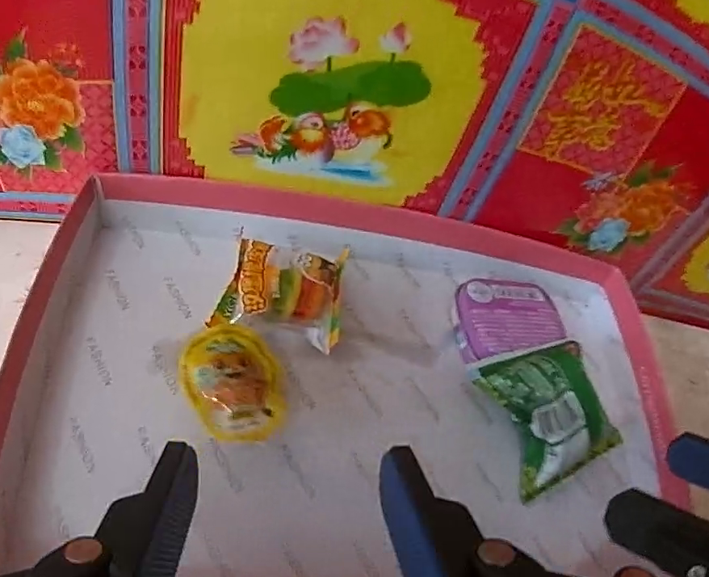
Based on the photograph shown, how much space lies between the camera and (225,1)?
0.472 ft

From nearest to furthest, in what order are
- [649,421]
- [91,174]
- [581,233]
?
[91,174]
[649,421]
[581,233]

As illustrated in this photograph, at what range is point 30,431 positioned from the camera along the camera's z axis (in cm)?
14.4

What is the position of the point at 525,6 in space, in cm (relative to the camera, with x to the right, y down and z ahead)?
(6.5, -10.2, 15.1)

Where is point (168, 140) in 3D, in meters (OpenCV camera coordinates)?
(-0.075, -0.063, 0.187)

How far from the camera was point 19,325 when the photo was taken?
14.1 cm

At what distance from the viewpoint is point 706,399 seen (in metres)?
0.262

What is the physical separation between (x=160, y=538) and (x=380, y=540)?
106 mm

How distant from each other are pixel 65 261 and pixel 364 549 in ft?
0.530

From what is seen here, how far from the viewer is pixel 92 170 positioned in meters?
0.193

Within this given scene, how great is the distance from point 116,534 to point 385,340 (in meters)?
0.155

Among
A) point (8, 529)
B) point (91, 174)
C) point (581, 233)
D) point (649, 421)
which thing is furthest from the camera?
point (581, 233)

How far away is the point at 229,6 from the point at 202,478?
16.5 centimetres

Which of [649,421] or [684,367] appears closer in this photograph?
[649,421]

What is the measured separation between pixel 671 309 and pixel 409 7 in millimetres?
281

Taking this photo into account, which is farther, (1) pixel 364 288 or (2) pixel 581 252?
(2) pixel 581 252

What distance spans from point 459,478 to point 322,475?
57mm

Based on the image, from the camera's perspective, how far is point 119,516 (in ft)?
0.258

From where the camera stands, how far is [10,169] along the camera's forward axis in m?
0.183

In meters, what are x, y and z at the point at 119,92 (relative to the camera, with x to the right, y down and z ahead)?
(-0.088, -0.078, 0.165)

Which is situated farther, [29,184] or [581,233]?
[581,233]

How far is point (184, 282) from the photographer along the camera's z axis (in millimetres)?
205

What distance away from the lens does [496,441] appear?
20.2 cm
